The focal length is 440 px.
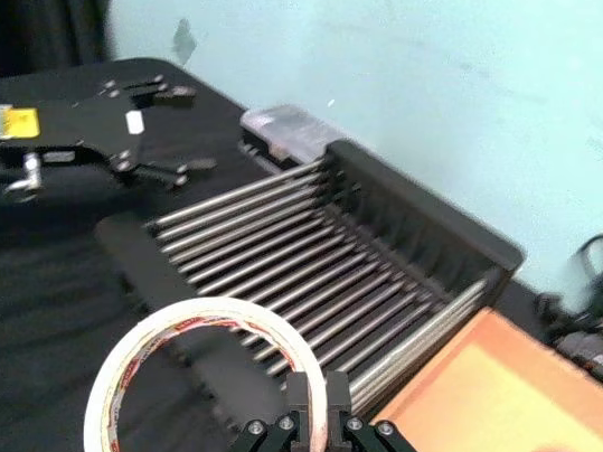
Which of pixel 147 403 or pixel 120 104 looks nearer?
pixel 147 403

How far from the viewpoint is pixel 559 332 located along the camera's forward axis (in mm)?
389

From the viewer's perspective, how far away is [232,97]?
0.748 meters

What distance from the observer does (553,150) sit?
0.397 meters

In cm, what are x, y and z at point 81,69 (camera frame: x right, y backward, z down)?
(-37.4, -75.7, -26.5)

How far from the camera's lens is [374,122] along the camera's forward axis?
0.541 meters

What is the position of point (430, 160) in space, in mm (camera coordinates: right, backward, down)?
(144, -499, -73)

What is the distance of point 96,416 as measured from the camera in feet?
0.548

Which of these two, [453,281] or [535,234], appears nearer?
[453,281]

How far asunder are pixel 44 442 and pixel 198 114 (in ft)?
1.652

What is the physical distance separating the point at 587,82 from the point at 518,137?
0.232ft

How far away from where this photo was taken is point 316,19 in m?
0.556

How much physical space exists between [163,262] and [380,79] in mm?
342

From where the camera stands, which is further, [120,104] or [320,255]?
[320,255]

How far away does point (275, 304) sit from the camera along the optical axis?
377 millimetres

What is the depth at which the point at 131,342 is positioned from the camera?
18.3cm

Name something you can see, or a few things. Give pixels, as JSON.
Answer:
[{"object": "ring", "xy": [205, 395]}]

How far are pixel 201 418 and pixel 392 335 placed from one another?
16.9 centimetres
